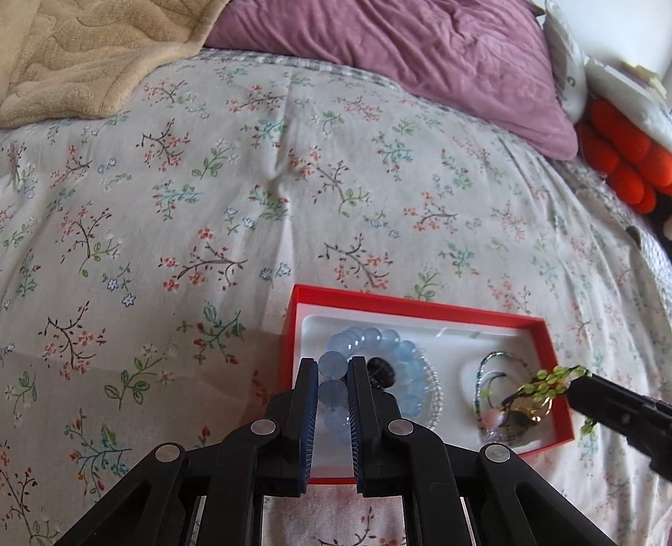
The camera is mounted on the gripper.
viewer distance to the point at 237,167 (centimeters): 26
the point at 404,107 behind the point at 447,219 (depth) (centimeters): 5
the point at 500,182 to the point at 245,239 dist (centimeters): 31
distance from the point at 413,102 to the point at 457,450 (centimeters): 44
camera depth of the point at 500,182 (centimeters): 34
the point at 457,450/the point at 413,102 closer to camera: point at 457,450
